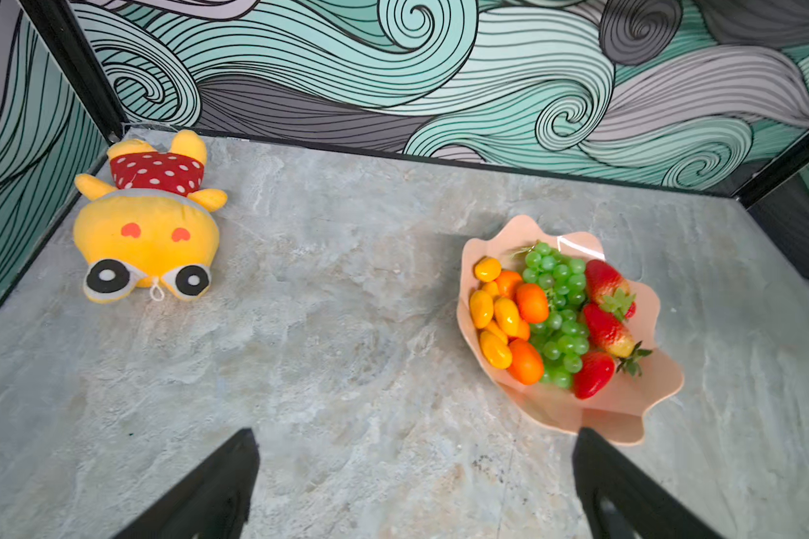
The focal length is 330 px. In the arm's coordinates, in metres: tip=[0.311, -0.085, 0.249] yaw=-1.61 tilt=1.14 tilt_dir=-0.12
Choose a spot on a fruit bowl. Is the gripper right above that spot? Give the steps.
Fruit bowl: pixel (612, 412)
Spot straight below the gripper: (365, 499)
Gap right in the picture: about 0.240 m
Gap up in the picture: about 0.066 m
Picture right, in the arm's axes = (cos(yaw), sin(yaw)) = (cos(-1.61), sin(-1.61)) = (-0.039, -0.999)
Picture up, in the arm's axes = (-sin(yaw), cos(yaw)) = (0.999, -0.039)
Move = gap right * picture right + gap up * picture up = 0.240 * (-0.039, -0.999) + 0.066 * (0.999, -0.039) = (0.057, -0.242) m
Target = tip + move = (0.311, -0.085) + (0.057, -0.242) = (0.368, -0.327) m
Length of the move = sqrt(0.057^2 + (-0.242)^2) = 0.249 m
Lined up (within 0.02 m)? 0.249 >= 0.02, so no
